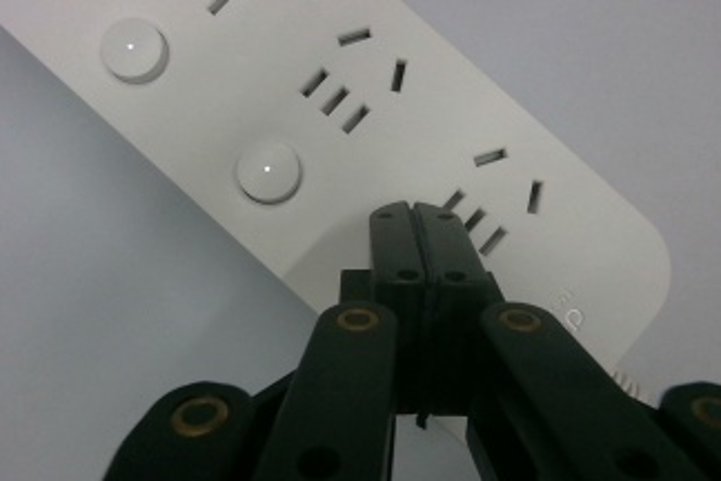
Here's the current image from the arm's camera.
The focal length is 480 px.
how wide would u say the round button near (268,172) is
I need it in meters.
0.014 meters
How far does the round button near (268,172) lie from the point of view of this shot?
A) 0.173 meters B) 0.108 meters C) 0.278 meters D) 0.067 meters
B
